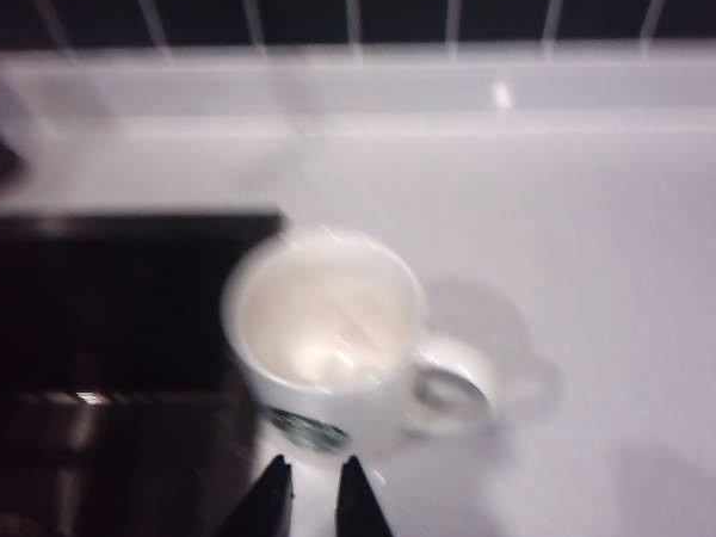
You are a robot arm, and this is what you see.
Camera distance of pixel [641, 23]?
43 cm.
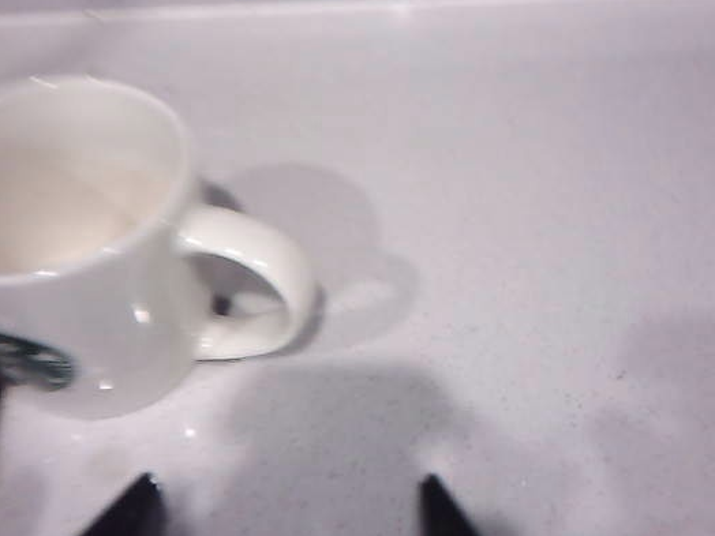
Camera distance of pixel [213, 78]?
36 cm.
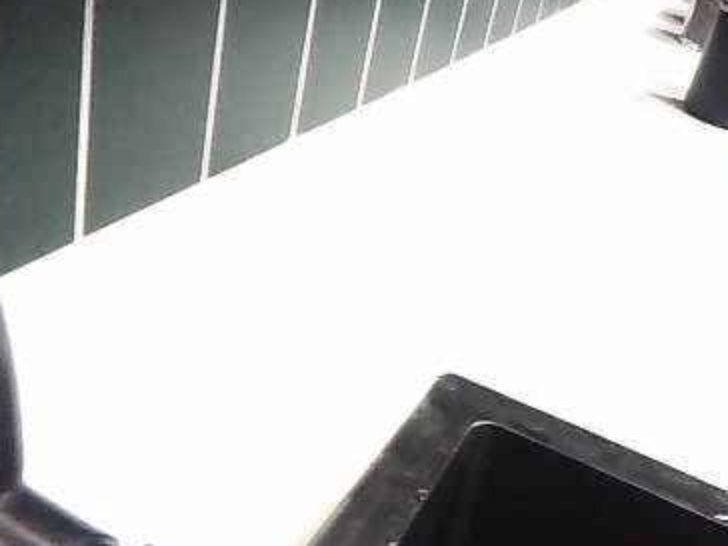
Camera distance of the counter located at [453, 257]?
51 cm.
